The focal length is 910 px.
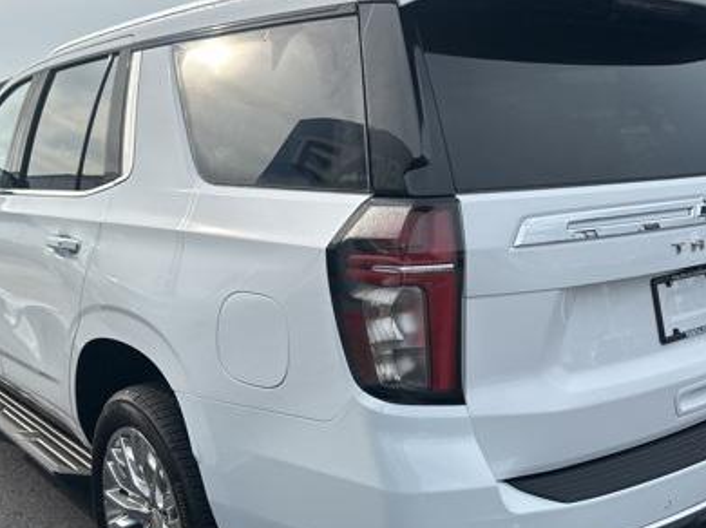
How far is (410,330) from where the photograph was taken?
1.94 meters

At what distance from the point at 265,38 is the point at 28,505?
2530 millimetres

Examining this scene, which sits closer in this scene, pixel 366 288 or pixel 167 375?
pixel 366 288

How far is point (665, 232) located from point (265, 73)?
1101 millimetres

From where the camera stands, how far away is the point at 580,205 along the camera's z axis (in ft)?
6.84

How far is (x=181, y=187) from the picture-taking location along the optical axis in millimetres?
2575

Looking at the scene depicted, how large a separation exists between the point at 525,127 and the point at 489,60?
185 mm

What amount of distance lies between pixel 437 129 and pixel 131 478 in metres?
1.53

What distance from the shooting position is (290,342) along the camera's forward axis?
2.08 meters

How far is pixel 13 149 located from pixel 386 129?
2439 mm

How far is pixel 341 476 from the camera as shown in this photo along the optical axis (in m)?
1.99

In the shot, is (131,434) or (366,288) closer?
(366,288)

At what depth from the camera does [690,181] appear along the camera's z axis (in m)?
2.35

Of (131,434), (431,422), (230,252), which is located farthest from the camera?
(131,434)

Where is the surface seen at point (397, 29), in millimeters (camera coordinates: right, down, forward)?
(101, -532, 2078)

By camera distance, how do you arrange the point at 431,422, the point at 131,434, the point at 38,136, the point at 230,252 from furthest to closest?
the point at 38,136 > the point at 131,434 > the point at 230,252 > the point at 431,422

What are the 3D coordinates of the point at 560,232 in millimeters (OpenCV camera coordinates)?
(464, -71, 2034)

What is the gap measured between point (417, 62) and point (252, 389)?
0.86 m

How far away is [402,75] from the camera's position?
2.04 m

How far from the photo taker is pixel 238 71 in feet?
8.25

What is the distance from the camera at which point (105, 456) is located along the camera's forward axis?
115 inches

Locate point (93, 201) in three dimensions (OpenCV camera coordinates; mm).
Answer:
(-850, -204, 2992)

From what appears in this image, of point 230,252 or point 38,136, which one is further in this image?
point 38,136
